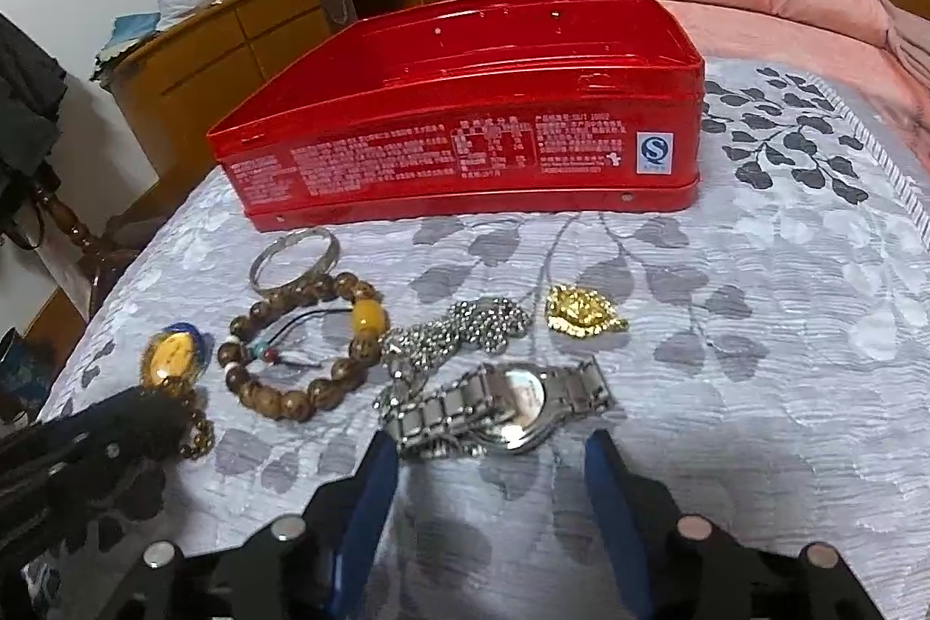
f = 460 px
**What is the maximum extent of the gold pendant located at (578, 311) in cm? Format: JSON**
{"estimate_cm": 2.9}

**Which one is deeper in the image, the grey cloth located at (825, 368) or the red tray located at (557, 97)? Format: JSON**
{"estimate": "red tray"}

**What distance is the gold pendant located at (578, 311) from the camera at in cm? Format: JSON**
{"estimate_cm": 15.6}

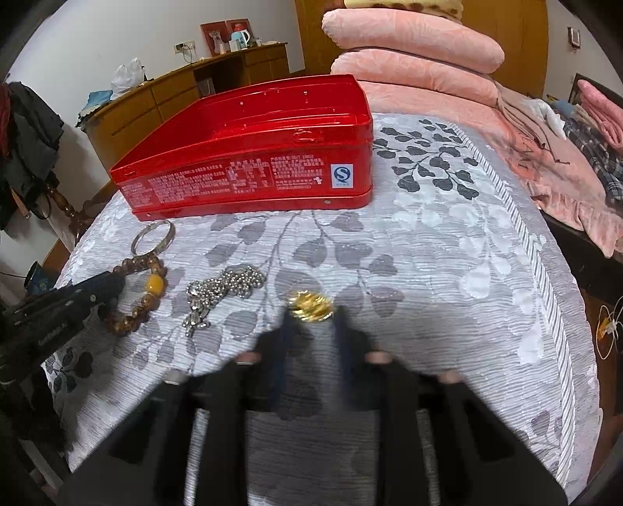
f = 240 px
**What distance is the gold pendant located at (310, 306) from the camera at in cm? Format: JSON**
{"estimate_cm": 12.6}

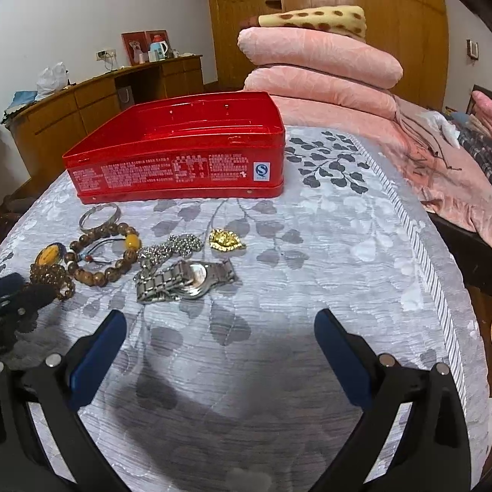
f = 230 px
**What distance is the grey cloth located at (220, 391) from the camera at in cm? Format: JSON**
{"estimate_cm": 11.2}

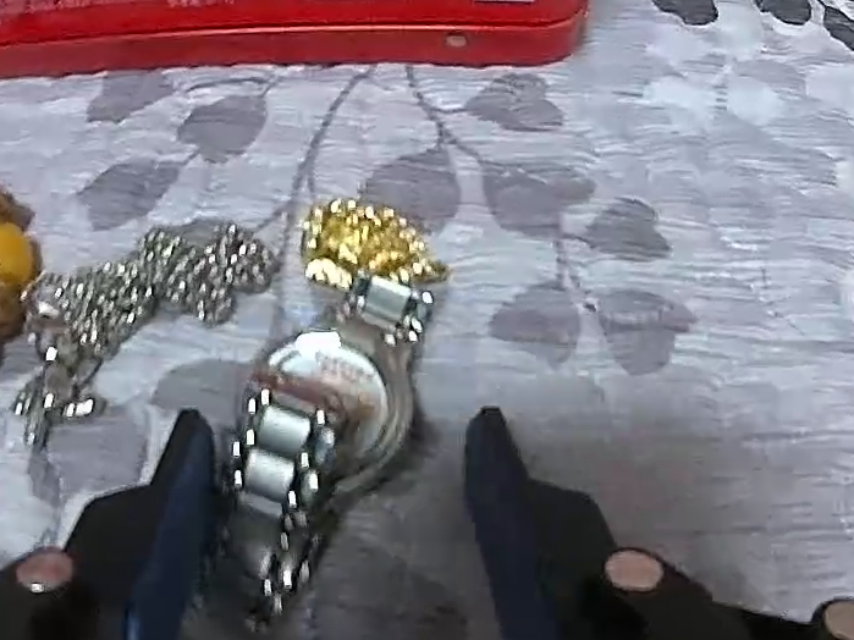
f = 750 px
**What distance is the grey cloth located at (803, 282) from the camera at in cm? Format: JSON**
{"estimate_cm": 13.7}

